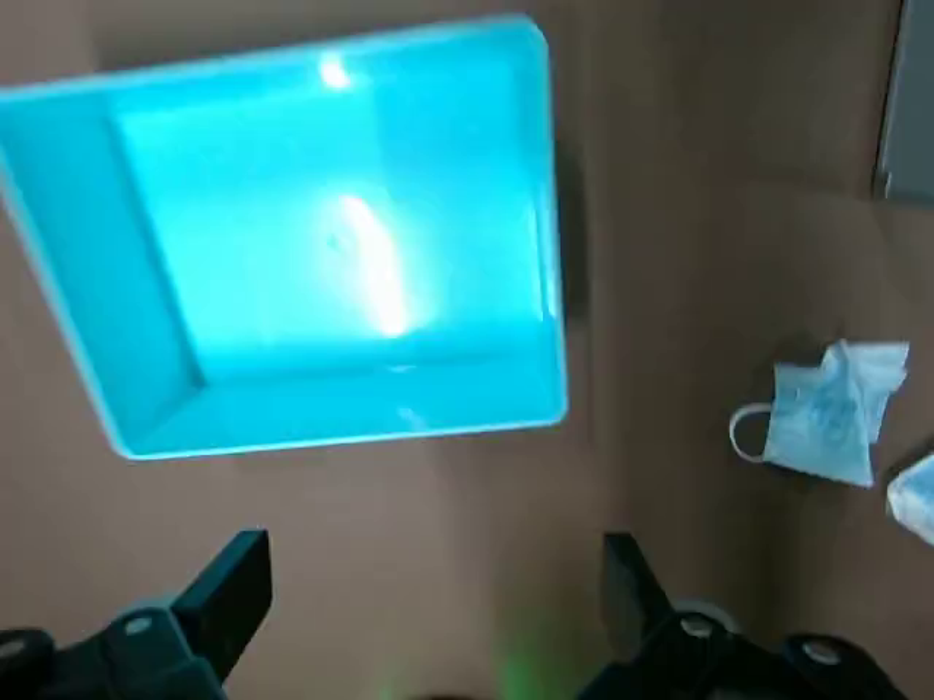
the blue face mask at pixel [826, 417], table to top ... 3.9cm
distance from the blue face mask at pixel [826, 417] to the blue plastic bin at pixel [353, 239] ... 41.3cm
